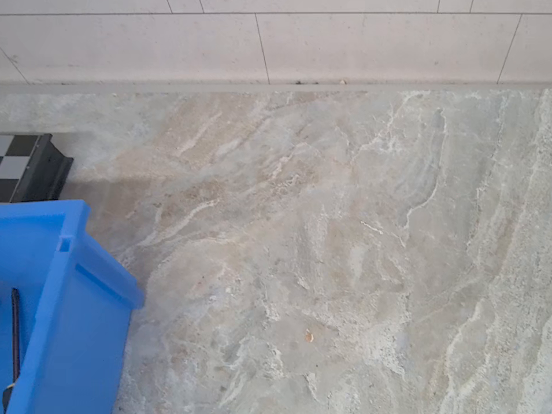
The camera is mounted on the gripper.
The distance from the camera to the screwdriver seen at (17, 334) comes out to 41 cm.
The point at (332, 177) lies at roughly 45 cm from the camera.
The point at (431, 162) appears at a camera distance of 43 cm.
Looking at the point at (27, 402) and the point at (206, 298), what sits nearer the lens is the point at (27, 402).
